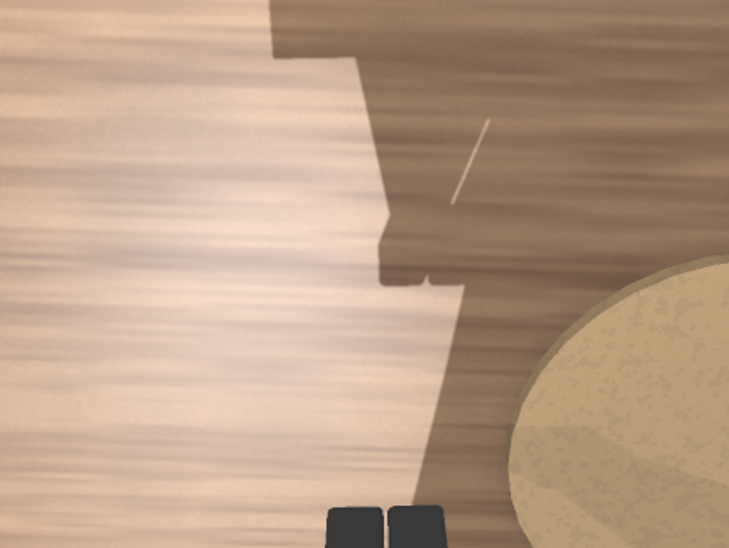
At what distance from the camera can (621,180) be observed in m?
0.177

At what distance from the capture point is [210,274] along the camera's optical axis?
188mm

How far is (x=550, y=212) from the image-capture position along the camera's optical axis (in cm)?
18.0

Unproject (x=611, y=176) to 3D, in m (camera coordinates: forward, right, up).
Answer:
(0.177, 0.050, 0.020)

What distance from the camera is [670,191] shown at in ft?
0.584

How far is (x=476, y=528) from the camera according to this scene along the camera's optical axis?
217mm

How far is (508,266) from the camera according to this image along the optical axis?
18.6 cm

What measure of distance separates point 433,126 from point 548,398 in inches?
2.62

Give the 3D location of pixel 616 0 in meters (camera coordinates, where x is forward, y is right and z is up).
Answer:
(0.162, 0.047, 0.050)

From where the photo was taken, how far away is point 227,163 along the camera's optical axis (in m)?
0.177

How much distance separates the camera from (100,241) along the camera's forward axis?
0.606 ft
